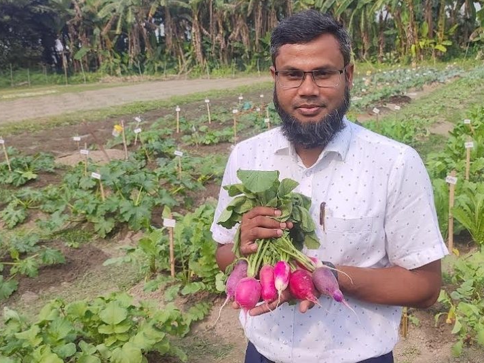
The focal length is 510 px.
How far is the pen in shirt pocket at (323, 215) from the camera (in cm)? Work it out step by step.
Endpoints: (322, 201), (322, 231)
Real size ≈ 9.2 cm
Size in pixels = 231 - 201 = 30 px
Distance from the camera = focal length * real size / size in pixels = 510 * 9.2 / 30 = 156.4 cm
